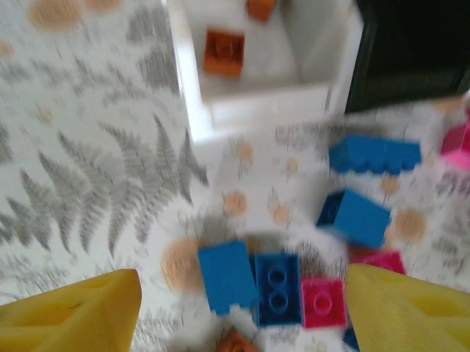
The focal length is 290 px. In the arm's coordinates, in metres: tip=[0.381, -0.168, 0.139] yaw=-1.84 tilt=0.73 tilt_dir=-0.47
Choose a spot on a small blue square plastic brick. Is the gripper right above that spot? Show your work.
Small blue square plastic brick: at (225, 268)
Going straight down, the gripper lands at: (216, 267)
Offset right in the image ≈ 0.005 m
Offset up in the image ≈ -0.001 m
Image right, in the arm's axes = (cos(yaw), sin(yaw)) = (cos(-1.84), sin(-1.84)) = (-0.266, -0.964)
Image up, in the arm's axes = (-sin(yaw), cos(yaw)) = (0.964, -0.266)
Move = offset right × image right + offset up × image up = 0.005 × (-0.266, -0.964) + (-0.001) × (0.964, -0.266) = (-0.002, -0.005) m
Goal = tip + move = (0.381, -0.168) + (-0.002, -0.005) = (0.379, -0.173) m
Length of the move = √((-0.002)² + (-0.005)²) = 0.005 m
Lined up (within 0.02 m)? 0.005 < 0.02, so yes
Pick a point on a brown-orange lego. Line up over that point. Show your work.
Brown-orange lego: at (224, 55)
Going straight down, the gripper lands at: (216, 267)
Offset right in the image ≈ 0.005 m
Offset up in the image ≈ 0.161 m
Image right, in the arm's axes = (cos(yaw), sin(yaw)) = (cos(-1.84), sin(-1.84)) = (-0.266, -0.964)
Image up, in the arm's axes = (-sin(yaw), cos(yaw)) = (0.964, -0.266)
Move = offset right × image right + offset up × image up = 0.005 × (-0.266, -0.964) + 0.161 × (0.964, -0.266) = (0.154, -0.048) m
Goal = tip + move = (0.381, -0.168) + (0.154, -0.048) = (0.535, -0.216) m
Length of the move = √(0.154² + (-0.048)²) = 0.161 m
Lined up before the move (within 0.02 m)? 0.161 ≥ 0.02, so no
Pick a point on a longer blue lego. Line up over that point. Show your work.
Longer blue lego: at (358, 153)
Going straight down, the gripper lands at: (216, 267)
Offset right in the image ≈ 0.107 m
Offset up in the image ≈ 0.080 m
Image right, in the arm's axes = (cos(yaw), sin(yaw)) = (cos(-1.84), sin(-1.84)) = (-0.266, -0.964)
Image up, in the arm's axes = (-sin(yaw), cos(yaw)) = (0.964, -0.266)
Move = offset right × image right + offset up × image up = 0.107 × (-0.266, -0.964) + 0.080 × (0.964, -0.266) = (0.049, -0.124) m
Goal = tip + move = (0.381, -0.168) + (0.049, -0.124) = (0.430, -0.292) m
Length of the move = √(0.049² + (-0.124)²) = 0.133 m
Lined up before the move (within 0.02 m)? 0.133 ≥ 0.02, so no
